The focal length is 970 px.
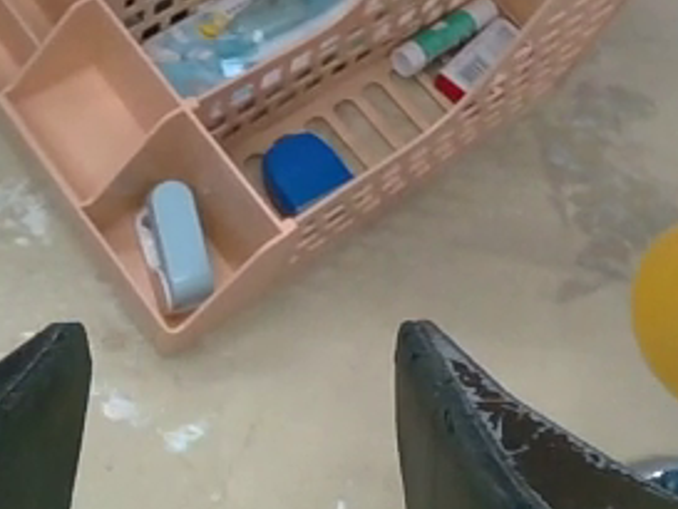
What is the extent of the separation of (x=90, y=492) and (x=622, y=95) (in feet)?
1.395

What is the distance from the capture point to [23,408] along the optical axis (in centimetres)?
10.8

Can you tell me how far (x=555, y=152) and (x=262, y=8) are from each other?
0.690 feet

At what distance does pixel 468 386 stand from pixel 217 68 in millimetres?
459

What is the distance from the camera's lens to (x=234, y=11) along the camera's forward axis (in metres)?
0.565

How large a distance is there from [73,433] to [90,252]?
394mm

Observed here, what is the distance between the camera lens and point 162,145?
1.588ft

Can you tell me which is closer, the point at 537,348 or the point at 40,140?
the point at 40,140

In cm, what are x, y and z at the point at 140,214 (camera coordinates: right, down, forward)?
(-10.7, -2.2, 51.5)

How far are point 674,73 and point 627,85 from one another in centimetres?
4.2

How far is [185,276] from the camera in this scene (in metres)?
0.490

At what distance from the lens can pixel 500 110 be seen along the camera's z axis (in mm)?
577

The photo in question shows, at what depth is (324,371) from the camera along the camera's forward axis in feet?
1.741

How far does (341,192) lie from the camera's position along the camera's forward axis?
474 millimetres

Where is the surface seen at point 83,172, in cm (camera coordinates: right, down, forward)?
(-13.9, -4.5, 51.7)

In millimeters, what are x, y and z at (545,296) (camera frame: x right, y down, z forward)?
(121, 24, 581)

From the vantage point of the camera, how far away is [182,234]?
48.9 centimetres

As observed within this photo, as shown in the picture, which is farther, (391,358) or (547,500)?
(391,358)

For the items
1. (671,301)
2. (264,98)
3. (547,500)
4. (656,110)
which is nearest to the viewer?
(547,500)

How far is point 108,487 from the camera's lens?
0.481 meters

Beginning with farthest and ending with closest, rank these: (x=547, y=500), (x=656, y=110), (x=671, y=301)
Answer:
(x=656, y=110)
(x=671, y=301)
(x=547, y=500)

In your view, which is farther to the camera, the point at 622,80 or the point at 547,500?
the point at 622,80

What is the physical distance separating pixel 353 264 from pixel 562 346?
13.0 cm
